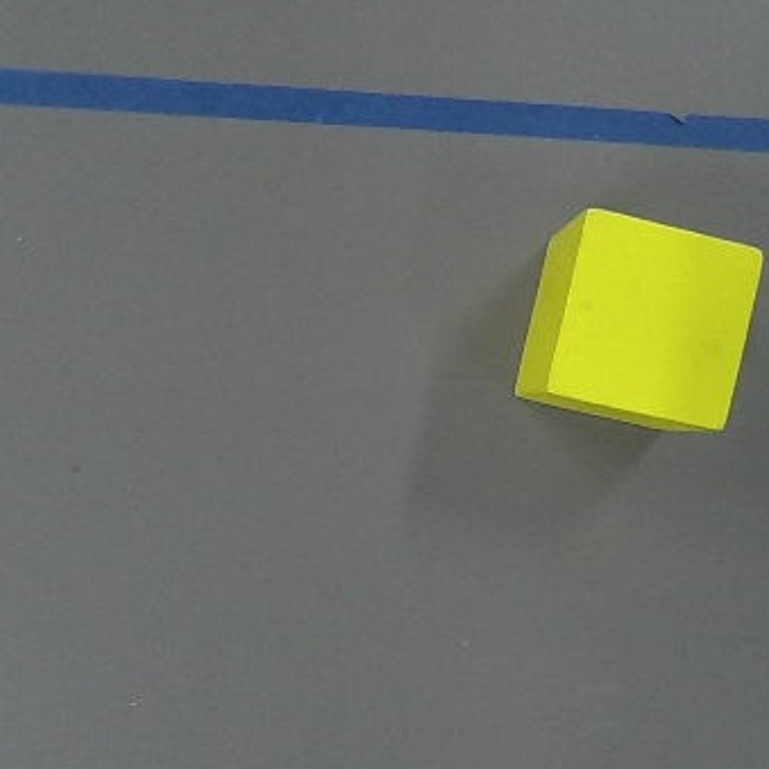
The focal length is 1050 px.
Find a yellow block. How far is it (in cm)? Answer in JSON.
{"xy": [643, 307], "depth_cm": 27.3}
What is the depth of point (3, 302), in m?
0.304
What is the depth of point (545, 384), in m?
0.275
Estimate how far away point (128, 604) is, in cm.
31.3
